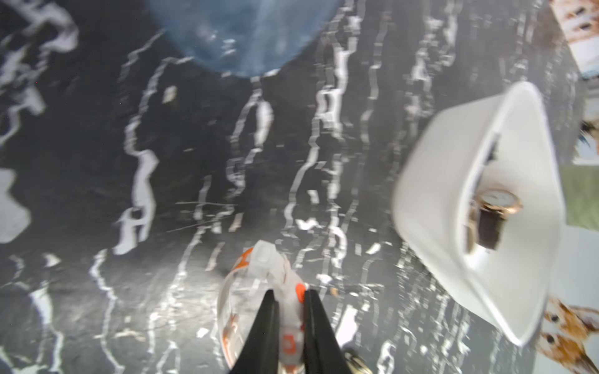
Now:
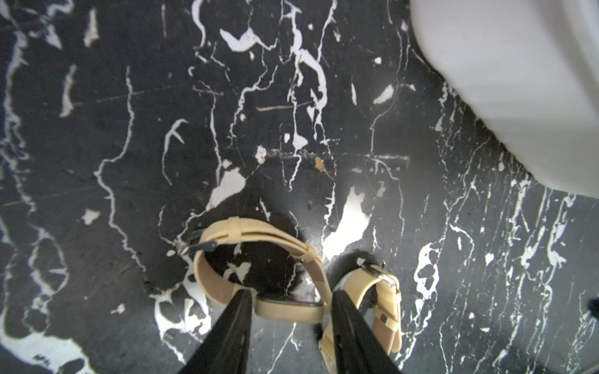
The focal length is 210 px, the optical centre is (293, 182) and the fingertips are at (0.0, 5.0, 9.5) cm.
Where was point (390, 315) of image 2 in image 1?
out of view
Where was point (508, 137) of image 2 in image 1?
[432, 270]
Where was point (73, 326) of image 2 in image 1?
out of view
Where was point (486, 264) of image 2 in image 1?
[422, 354]
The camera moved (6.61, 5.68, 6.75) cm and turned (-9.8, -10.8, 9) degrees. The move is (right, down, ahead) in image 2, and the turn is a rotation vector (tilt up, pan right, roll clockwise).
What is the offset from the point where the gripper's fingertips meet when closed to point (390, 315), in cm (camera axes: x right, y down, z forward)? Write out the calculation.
Same point in image 1: out of view, so can't triangulate
Depth by eye ~ 12.7 cm
Right of the camera ~ 5.9 cm
Down from the camera ~ 7.6 cm
Offset = (right, down, depth) - fingertips = (5.9, 7.6, 12.7) - (0.0, 5.0, 9.5) = (5.9, 2.6, 3.2) cm
Between the fingers? no
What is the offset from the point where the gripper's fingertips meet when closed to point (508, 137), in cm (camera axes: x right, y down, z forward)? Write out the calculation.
Same point in image 1: (432, 270)
Lens distortion: small, but non-square pixels can throw off triangulation
Depth by eye ~ 13.6 cm
Right of the camera ~ 14.0 cm
Down from the camera ~ -2.7 cm
Offset = (right, down, depth) - fingertips = (14.0, -2.7, 13.6) - (0.0, 5.0, 9.5) = (14.0, -7.7, 4.1) cm
Between the fingers? no
